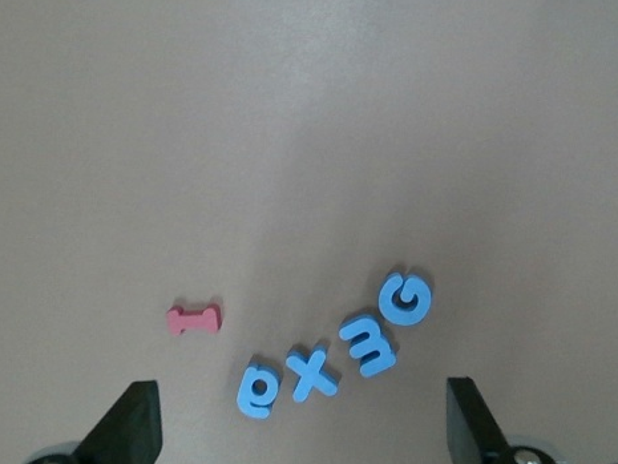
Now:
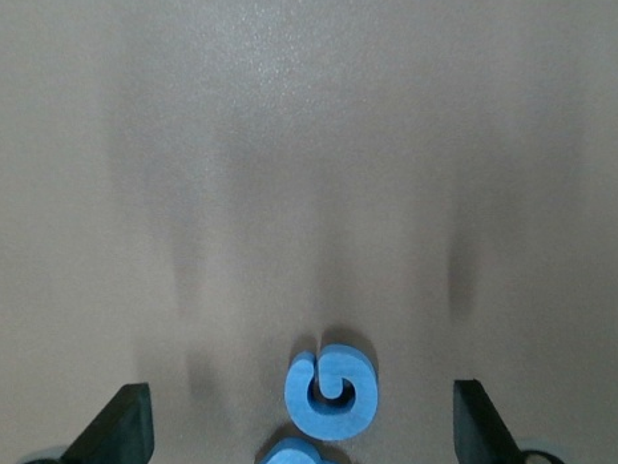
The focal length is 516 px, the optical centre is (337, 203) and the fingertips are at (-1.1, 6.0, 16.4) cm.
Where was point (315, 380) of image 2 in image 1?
[400, 289]
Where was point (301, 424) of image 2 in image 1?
[382, 308]
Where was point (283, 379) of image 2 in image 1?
[382, 282]
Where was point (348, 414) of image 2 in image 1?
[409, 313]
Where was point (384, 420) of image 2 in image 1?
[423, 324]
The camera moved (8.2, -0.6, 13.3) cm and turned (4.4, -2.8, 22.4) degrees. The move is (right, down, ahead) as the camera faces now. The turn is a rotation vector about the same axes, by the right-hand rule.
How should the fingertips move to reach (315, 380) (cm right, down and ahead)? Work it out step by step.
Match in image 1: (400, 289)
Lens distortion: small
Without the rotation = (400, 289) rotated by (-4.4, 2.8, -22.4) degrees = (463, 294)
Disparity in x = 463 - 315 = 148 px
Pixels from centre = 463 - 337 = 126 px
Depth = (focal length * move right - pixels from centre * move ahead) / disparity = (516 * 8.2 - 126 * 13.3) / 148 = (4231.2 - 1675.8) / 148 = 2555.4 / 148 = 17.3 cm
Right of the camera = (x - centre x) * depth / focal length = (315 - 337) * 17.3 / 516 = -0.7 cm
Down from the camera = (y - centre y) * depth / focal length = (380 - 203) * 17.3 / 516 = 5.9 cm
From the fingertips = (right, down, depth) - fingertips = (-0.7, 5.9, 17.3) - (-1.1, 6.0, 16.4) = (0.4, -0.1, 0.9) cm
Would the fingertips close on that exact spot? maybe
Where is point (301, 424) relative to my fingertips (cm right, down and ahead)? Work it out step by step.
Match in image 1: (382, 308)
Lens distortion: small
Without the rotation = (382, 308) rotated by (-4.4, 2.8, -22.4) degrees = (453, 319)
Disparity in x = 453 - 301 = 152 px
Pixels from centre = 453 - 337 = 116 px
Depth = (focal length * move right - pixels from centre * move ahead) / disparity = (516 * 8.2 - 116 * 13.3) / 152 = (4231.2 - 1542.8) / 152 = 2688.4 / 152 = 17.7 cm
Right of the camera = (x - centre x) * depth / focal length = (301 - 337) * 17.7 / 516 = -1.2 cm
Down from the camera = (y - centre y) * depth / focal length = (424 - 203) * 17.7 / 516 = 7.6 cm
From the fingertips = (right, down, depth) - fingertips = (-1.2, 7.6, 17.7) - (-1.1, 6.0, 16.4) = (-0.1, 1.6, 1.3) cm
Would the fingertips close on that exact spot? no
